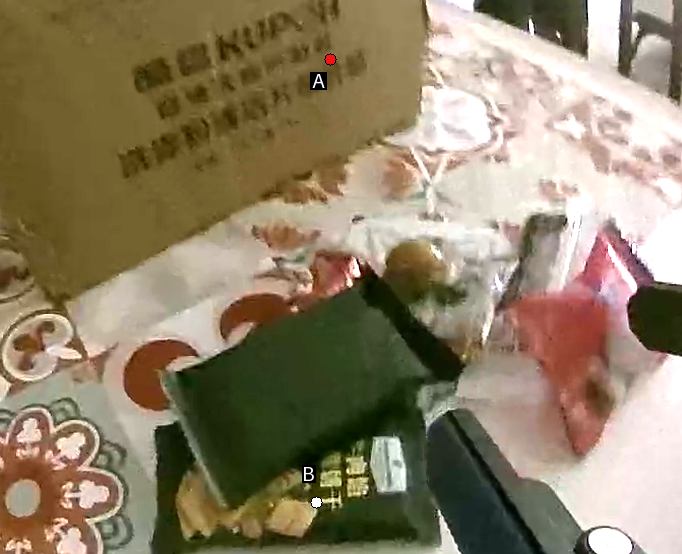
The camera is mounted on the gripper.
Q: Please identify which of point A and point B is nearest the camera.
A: Point B.
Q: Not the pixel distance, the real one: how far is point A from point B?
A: About 19.8 cm.
